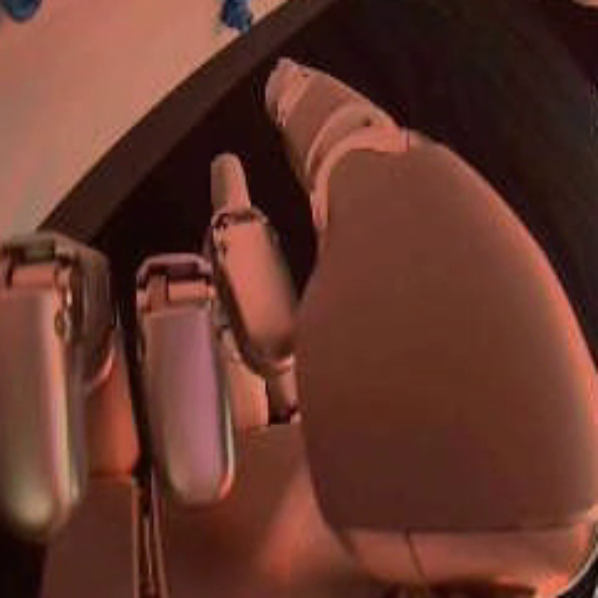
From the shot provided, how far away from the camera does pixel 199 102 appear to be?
29.7cm

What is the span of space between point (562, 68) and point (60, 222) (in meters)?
2.18

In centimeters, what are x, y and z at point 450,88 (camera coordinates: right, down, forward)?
(49.6, -54.1, 92.5)

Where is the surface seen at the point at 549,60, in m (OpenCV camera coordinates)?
(1.331, -0.959, 1.254)

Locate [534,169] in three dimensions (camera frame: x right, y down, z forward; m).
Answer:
(0.845, -0.342, 0.971)

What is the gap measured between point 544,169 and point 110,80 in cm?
134.4

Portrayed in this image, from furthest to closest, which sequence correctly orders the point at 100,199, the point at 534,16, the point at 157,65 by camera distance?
the point at 534,16, the point at 100,199, the point at 157,65

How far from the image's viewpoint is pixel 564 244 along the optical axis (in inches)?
36.74

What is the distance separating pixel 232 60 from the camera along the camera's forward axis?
29.7 cm

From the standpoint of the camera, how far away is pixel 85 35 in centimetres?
11.9

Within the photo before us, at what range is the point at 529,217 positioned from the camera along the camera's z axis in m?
0.90

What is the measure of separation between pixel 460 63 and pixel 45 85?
4.124 feet

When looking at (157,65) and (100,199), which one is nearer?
(157,65)

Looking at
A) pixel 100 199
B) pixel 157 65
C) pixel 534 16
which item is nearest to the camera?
pixel 157 65

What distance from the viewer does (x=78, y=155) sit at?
17.3cm

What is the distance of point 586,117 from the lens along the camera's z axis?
4.097 feet

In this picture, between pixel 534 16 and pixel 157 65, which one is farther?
pixel 534 16

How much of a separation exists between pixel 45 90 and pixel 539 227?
3.968 feet

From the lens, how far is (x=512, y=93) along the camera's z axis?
104.1 centimetres

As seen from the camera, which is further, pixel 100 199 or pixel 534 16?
pixel 534 16

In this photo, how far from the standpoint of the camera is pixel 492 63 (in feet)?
3.45

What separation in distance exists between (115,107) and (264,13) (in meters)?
0.18

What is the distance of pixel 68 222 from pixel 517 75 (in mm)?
1576
